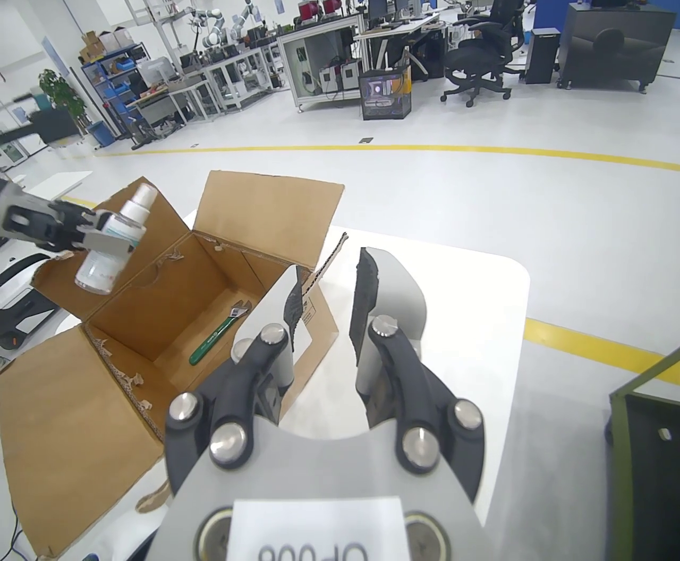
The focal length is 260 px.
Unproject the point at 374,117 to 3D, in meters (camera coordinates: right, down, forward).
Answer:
(0.461, -1.646, 2.635)

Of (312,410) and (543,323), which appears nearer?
(312,410)

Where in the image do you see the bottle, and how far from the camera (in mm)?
[104,267], 287 mm

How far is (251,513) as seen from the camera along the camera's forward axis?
4.7cm

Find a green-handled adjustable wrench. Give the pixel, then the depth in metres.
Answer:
[218, 332], 0.496 metres

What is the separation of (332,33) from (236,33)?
2186mm

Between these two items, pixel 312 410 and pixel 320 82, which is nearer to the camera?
pixel 312 410

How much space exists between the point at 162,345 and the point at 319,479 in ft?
1.809

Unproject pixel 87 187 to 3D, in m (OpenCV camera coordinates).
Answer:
(-3.569, -1.261, 3.555)

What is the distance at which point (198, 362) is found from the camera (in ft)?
1.525

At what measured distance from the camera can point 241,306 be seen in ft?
1.724

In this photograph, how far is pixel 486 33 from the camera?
2.129m

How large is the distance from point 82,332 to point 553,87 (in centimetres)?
381.3

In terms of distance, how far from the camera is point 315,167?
225.0 cm

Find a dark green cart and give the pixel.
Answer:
[643, 451]

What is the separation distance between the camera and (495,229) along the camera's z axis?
4.331 feet

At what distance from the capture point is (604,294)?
3.148 feet

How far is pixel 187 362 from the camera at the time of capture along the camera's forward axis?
1.539 ft

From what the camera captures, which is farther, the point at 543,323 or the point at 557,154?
the point at 557,154

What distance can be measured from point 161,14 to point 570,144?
6.471 metres
